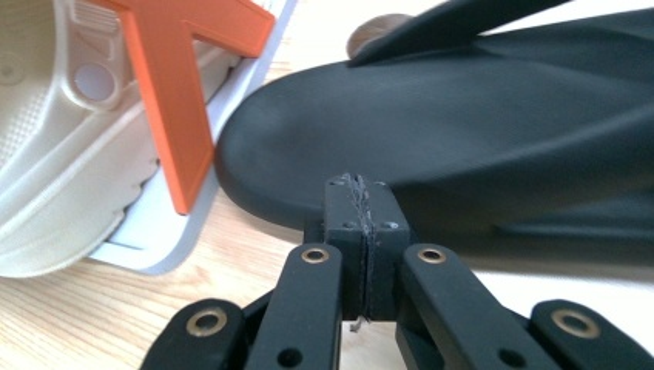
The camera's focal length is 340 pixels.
[request] What's the distance to the white shoe rack at (x=196, y=224) from the camera position? I need it in centimetres.
[reply] 17.3 centimetres
[request] please estimate depth for the spot at (x=437, y=156)
I need it in centimetres.
[reply] 12.6 centimetres
[request] depth of the spot at (x=31, y=26)
I need it in centimetres.
[reply] 18.4 centimetres
[request] Looking at this photo, what's the depth of the spot at (x=366, y=242)? I need it in centimetres.
[reply] 7.9 centimetres
